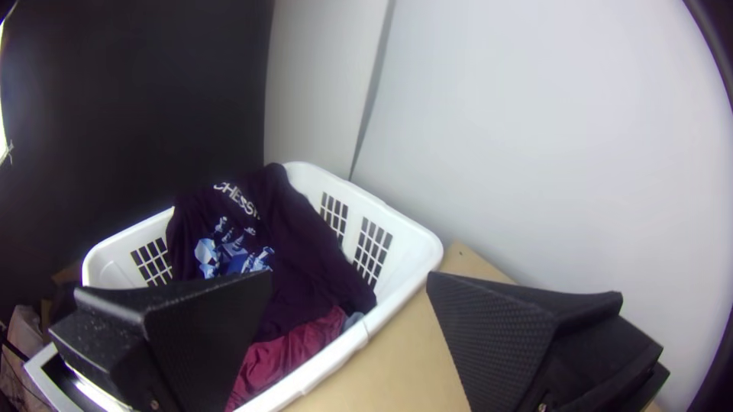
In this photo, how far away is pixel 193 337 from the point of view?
54mm

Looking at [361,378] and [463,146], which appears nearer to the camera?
[361,378]

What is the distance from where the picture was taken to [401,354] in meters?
0.290

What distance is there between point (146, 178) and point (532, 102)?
1.232m

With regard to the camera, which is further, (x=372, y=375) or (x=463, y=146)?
(x=463, y=146)

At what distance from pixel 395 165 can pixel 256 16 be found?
0.793 meters

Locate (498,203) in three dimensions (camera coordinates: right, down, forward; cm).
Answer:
(32.2, -1.7, 50.0)

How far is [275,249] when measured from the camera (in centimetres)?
55.2

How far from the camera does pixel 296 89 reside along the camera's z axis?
879mm

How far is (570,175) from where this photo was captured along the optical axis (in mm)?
359

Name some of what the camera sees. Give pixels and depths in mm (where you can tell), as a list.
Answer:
- white basket (409, 236): 458 mm
- dark t-shirt (305, 266): 515 mm
- maroon cloth (295, 354)

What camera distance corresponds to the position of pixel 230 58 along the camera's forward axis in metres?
0.812

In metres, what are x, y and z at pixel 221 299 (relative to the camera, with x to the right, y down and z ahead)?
(-0.038, 0.026, 0.068)

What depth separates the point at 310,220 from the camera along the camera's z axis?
1.845 feet

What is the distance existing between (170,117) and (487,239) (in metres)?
1.090

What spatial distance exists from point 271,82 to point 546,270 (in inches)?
45.45

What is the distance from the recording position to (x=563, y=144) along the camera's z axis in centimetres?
35.2
